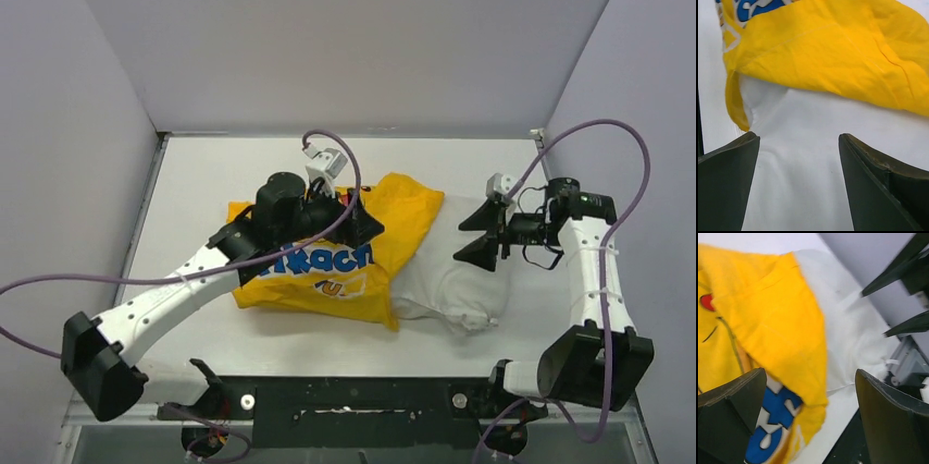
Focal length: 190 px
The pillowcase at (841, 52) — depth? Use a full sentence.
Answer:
From the viewpoint of this photo, the pillowcase at (841, 52) is 21.2 cm away.
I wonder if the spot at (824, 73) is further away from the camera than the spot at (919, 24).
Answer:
Nope
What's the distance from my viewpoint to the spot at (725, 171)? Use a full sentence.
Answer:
The camera sees the spot at (725, 171) at a depth of 8.5 cm.
